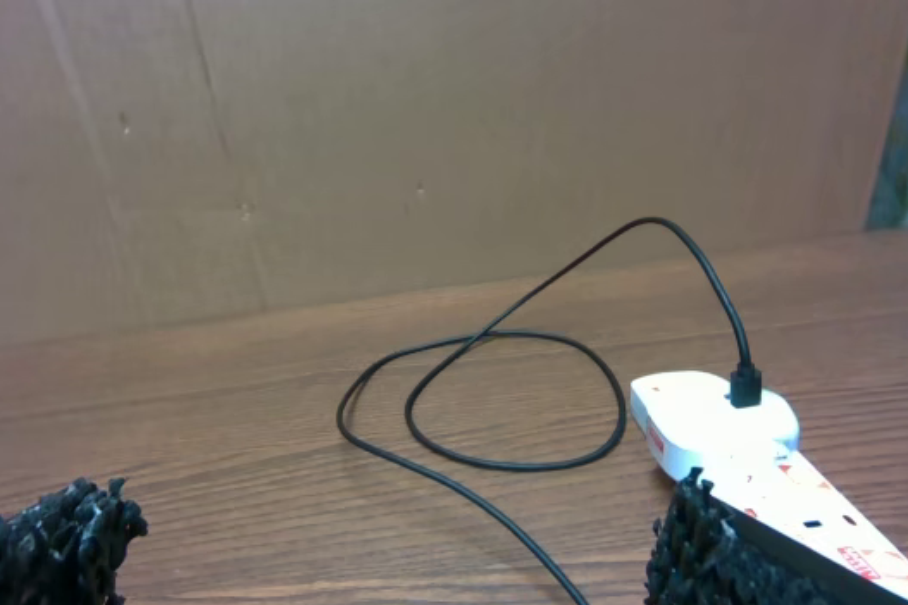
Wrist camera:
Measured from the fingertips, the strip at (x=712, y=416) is 26.5 cm away.
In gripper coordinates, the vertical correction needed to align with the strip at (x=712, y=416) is 10.5 cm down.
